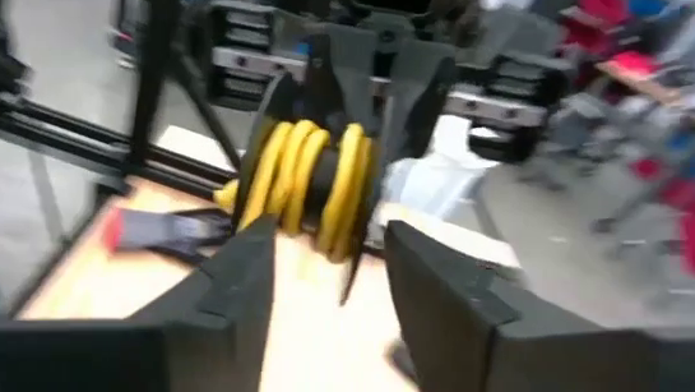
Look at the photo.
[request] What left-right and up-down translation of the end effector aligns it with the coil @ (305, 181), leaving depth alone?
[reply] The end effector points straight at the coil @ (305, 181) after shifting 0.3 inches to the left and 0.4 inches up.
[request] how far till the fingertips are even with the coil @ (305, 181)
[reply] The coil @ (305, 181) lies ahead of the gripper tips, along the gripper axis, by 0.4 inches.
